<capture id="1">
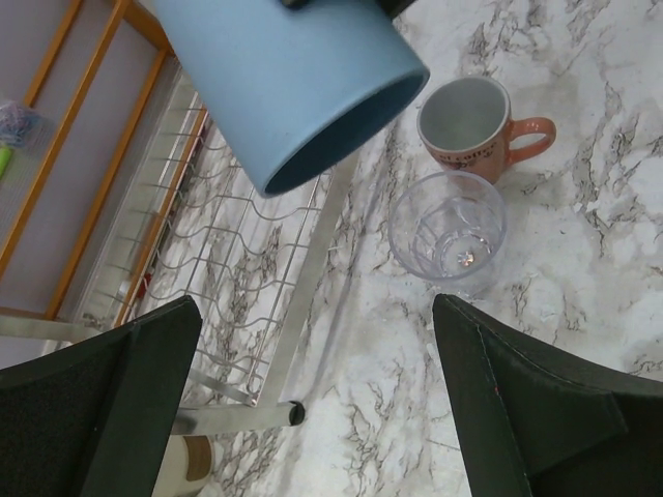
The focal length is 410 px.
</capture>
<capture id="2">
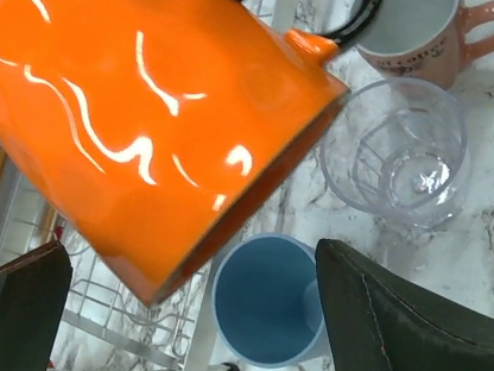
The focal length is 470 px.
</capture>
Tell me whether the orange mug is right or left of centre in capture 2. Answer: left
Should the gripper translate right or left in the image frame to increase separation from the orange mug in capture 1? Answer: left
